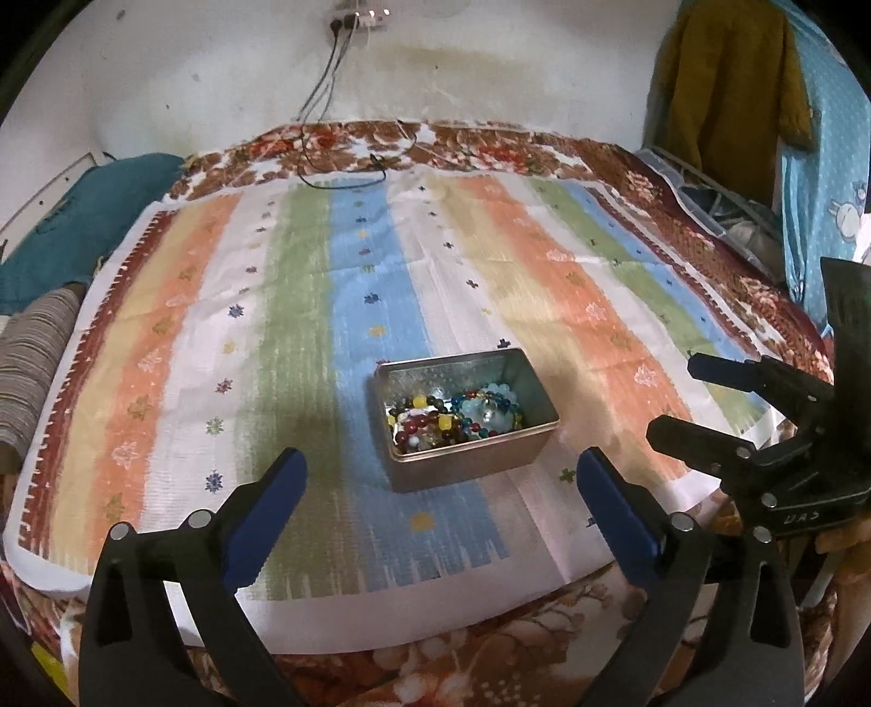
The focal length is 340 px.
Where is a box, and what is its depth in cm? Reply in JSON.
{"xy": [440, 376], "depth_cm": 31.4}
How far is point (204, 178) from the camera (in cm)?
64.2
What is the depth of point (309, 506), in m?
0.245
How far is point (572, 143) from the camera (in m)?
0.946
